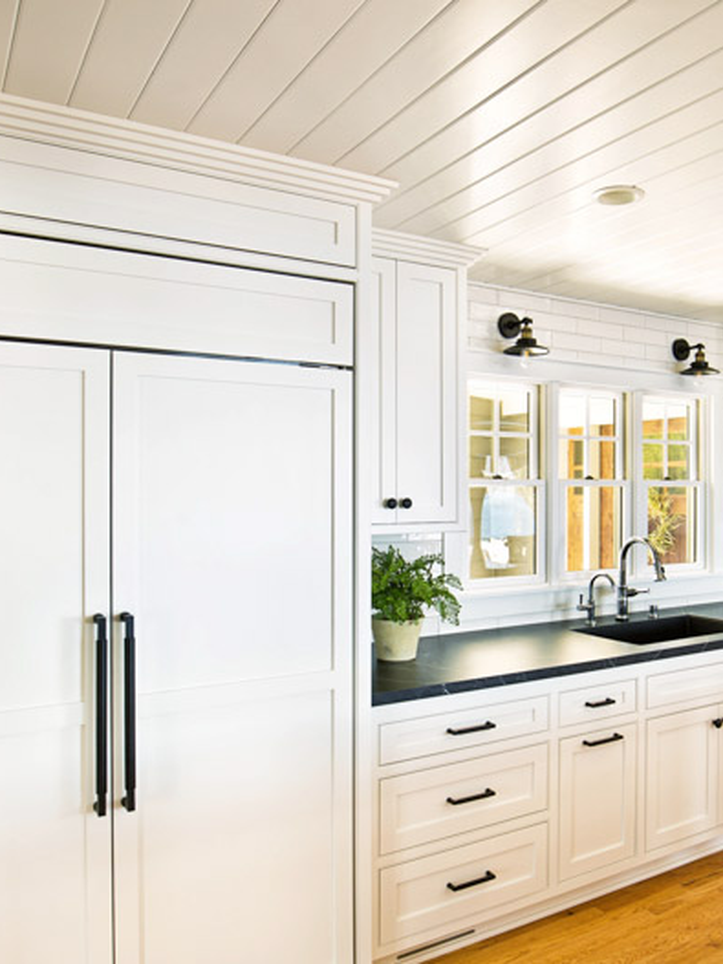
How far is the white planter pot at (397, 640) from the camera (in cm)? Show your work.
Edges: (372, 632), (421, 632)
True size: about 17.3 cm
Apparent size = 421 - 372 = 49 px
Focal length: about 840 px
Distance = focal length * true size / apparent size = 840 * 17.3 / 49 = 296.6 cm
